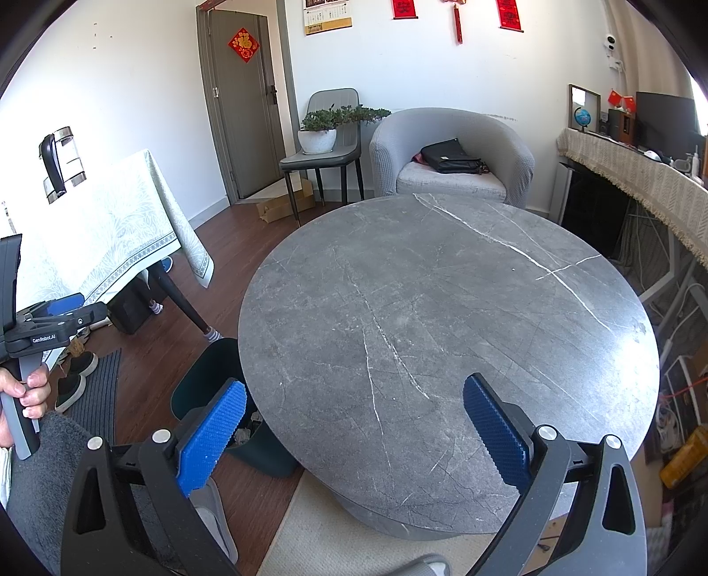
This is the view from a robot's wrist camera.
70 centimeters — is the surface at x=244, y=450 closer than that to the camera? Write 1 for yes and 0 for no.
1

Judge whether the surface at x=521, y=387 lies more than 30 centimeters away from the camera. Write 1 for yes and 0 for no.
0

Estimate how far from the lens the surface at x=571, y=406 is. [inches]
5.4

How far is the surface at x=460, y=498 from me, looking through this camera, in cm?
11.1

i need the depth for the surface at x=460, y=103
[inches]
46.8

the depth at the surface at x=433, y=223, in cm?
35.8

